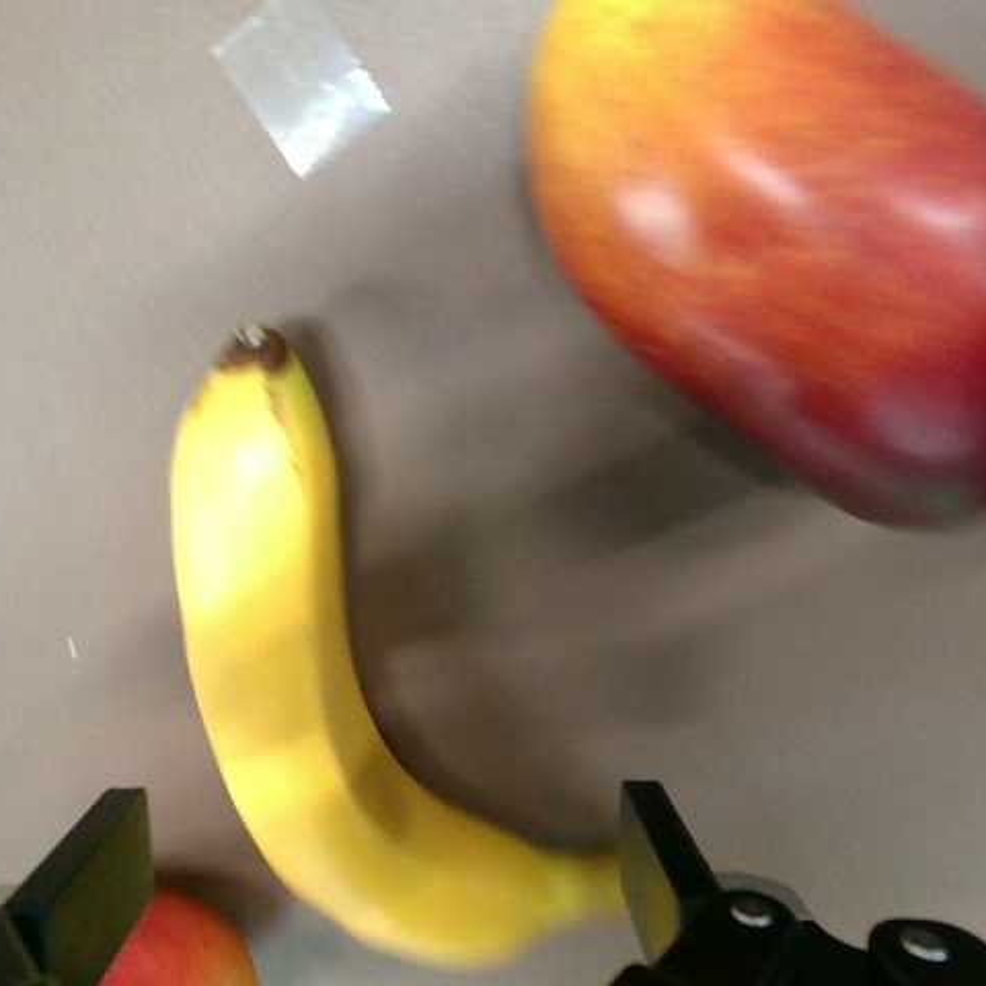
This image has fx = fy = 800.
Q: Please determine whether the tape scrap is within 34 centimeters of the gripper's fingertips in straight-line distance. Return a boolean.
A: True
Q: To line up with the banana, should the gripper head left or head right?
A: Left.
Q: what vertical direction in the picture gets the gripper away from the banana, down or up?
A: Down.
